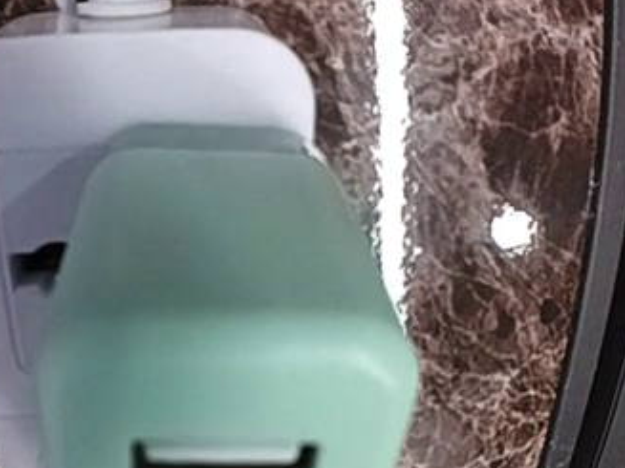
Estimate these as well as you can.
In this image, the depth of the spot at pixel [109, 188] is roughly 2.3 in.
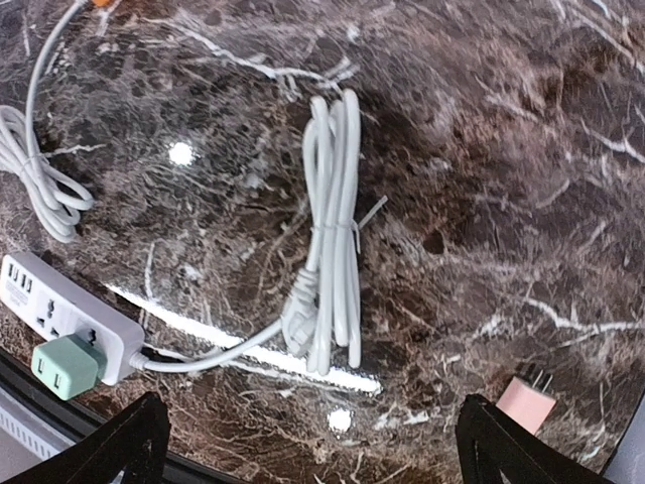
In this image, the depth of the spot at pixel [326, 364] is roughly 7.7 in.
